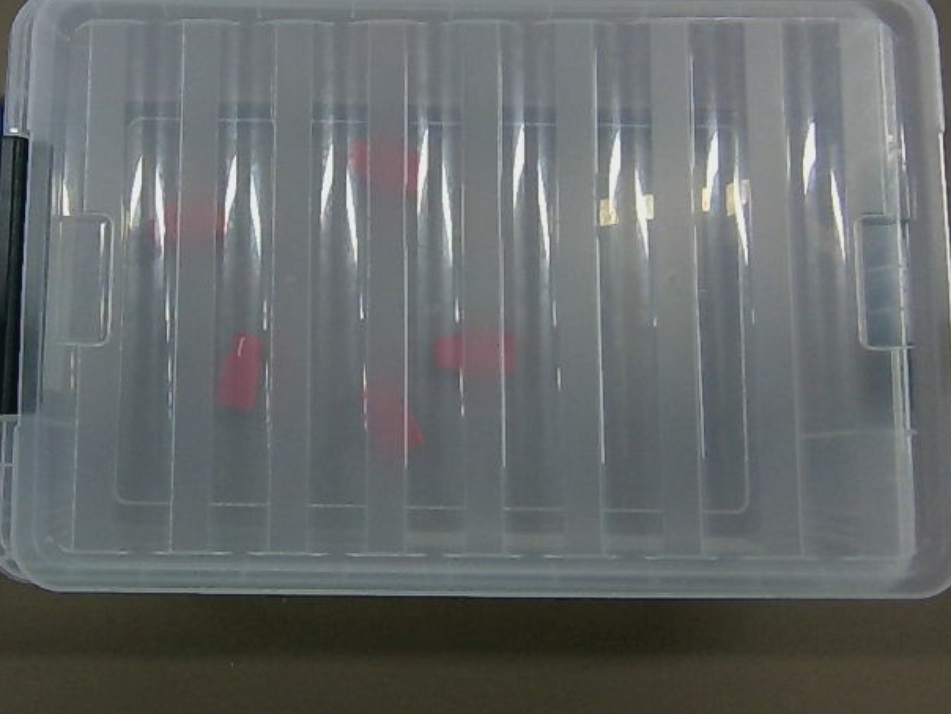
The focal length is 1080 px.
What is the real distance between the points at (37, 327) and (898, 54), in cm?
57.8
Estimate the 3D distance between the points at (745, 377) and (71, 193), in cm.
44.5
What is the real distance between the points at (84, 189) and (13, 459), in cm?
17.9
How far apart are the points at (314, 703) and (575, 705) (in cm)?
19.9
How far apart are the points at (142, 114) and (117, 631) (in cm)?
39.9
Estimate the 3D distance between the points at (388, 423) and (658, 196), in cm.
22.5
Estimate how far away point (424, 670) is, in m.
0.82
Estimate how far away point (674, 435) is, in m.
0.67
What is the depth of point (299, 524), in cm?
66.8
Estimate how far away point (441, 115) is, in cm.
82.0
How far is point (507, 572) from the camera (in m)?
0.66
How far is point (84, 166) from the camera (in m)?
0.70
